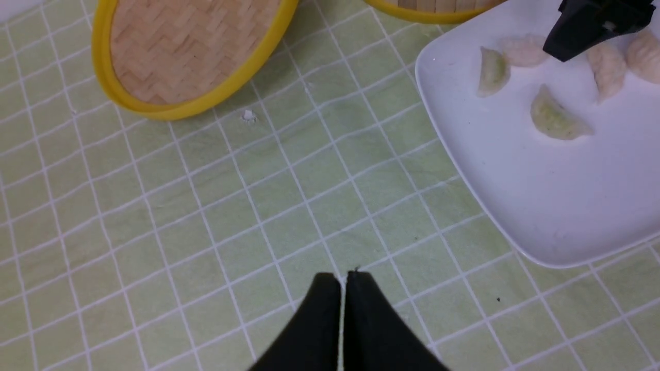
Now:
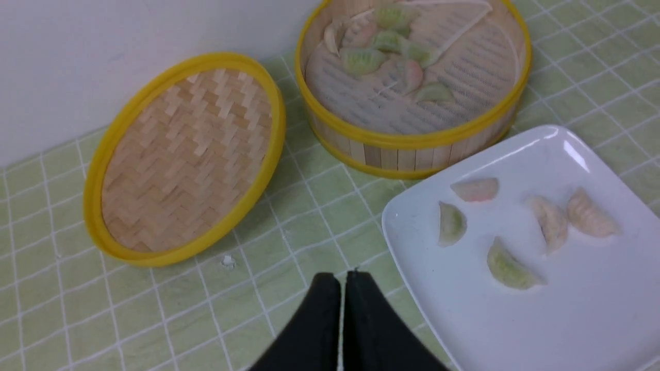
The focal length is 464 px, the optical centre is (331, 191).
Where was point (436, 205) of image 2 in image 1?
[478, 50]
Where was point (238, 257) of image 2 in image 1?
[259, 112]
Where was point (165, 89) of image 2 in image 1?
out of view
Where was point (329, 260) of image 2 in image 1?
[355, 114]
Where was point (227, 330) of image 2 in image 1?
[252, 183]
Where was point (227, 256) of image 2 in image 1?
[247, 111]
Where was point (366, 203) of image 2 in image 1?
[397, 52]
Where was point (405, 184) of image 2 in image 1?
[442, 29]
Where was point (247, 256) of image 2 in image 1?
[269, 111]
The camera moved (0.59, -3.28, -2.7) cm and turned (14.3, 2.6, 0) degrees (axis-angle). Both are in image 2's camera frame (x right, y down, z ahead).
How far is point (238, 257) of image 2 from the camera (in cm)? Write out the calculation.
Match in image 1: (259, 112)
Lens distortion: small
With the camera's turn undone = (259, 112) rotated by (-14.3, -2.6, 0) degrees = (238, 228)
Disparity in y = 228 - 257 = -29 px
Pixels from centre = 228 - 191 = 37 px
Depth = (focal length * move down - pixels from centre * move ahead) / disparity = (464 * (-3.28) - 37 * (-2.7)) / (-29) = (-1521.92 - (-99.9)) / (-29) = -1422.02 / (-29) = 49.0 cm
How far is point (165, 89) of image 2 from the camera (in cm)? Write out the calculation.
Match in image 1: out of view, so can't triangulate
Depth ≈ 59.7 cm
